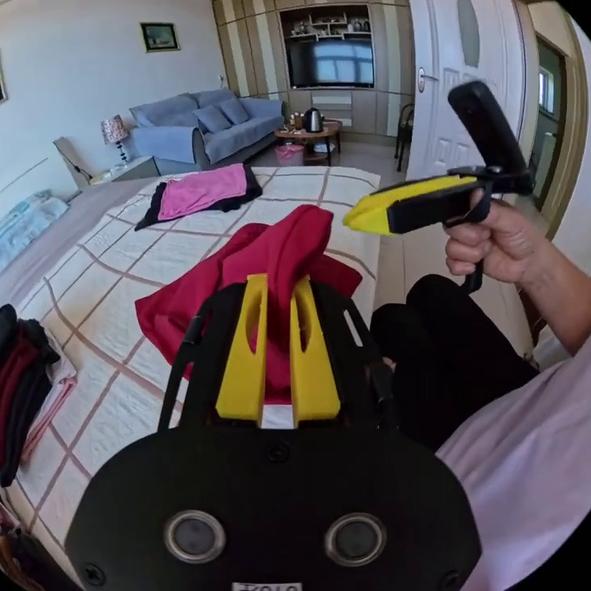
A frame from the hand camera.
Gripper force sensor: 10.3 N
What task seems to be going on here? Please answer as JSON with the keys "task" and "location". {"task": "handling or folding clothes", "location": "on a bed"}
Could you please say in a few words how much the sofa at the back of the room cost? Can't tell from the photo
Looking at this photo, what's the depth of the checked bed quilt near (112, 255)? 0.510 meters
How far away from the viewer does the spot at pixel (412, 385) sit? 0.351 meters
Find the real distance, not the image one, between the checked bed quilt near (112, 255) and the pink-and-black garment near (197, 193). 0.327 meters
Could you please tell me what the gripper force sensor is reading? The gripper force sensor is reading 10.3 N.
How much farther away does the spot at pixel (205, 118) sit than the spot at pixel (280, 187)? 1.337 meters
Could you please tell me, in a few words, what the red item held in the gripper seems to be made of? Soft fabric
